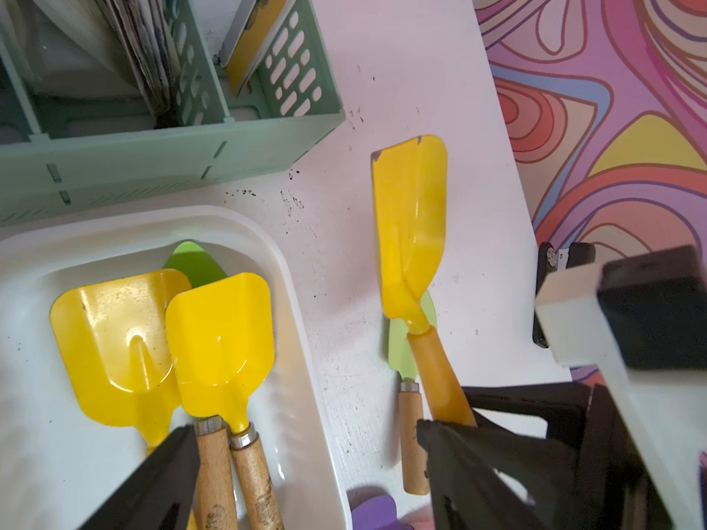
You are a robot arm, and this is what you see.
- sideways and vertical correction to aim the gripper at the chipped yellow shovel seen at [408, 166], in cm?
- 5.2 centimeters to the right, 5.5 centimeters up
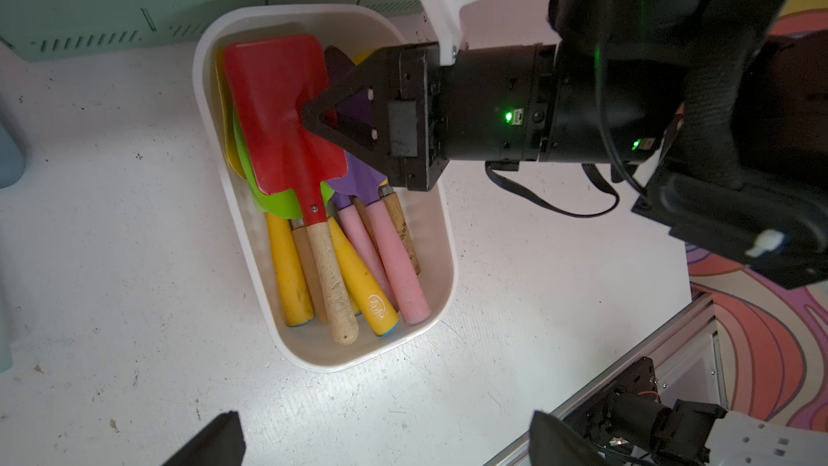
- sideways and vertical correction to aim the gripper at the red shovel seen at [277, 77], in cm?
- 7.3 centimeters to the left, 9.4 centimeters up
